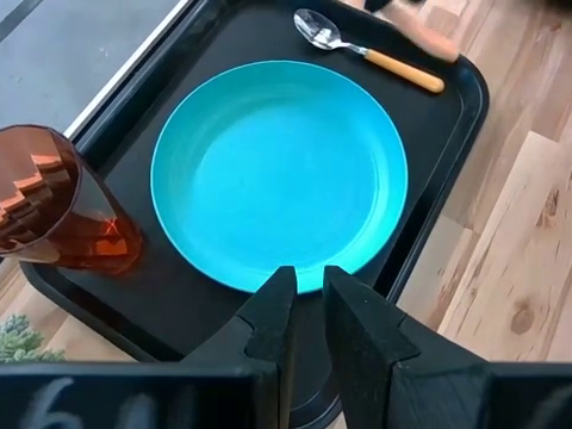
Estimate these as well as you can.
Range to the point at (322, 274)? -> 0.36 m.
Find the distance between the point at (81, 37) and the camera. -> 1.59 m.
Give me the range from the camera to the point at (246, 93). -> 0.43 m.
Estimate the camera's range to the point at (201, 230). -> 0.39 m.
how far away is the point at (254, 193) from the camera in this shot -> 0.40 m.
